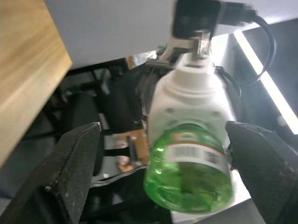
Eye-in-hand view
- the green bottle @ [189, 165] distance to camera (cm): 8.8
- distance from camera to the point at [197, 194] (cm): 9.1
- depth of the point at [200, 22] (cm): 15.2
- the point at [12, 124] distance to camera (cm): 28.0
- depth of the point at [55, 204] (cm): 5.8
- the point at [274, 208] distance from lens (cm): 6.7
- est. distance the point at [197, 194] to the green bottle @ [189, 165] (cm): 1.7
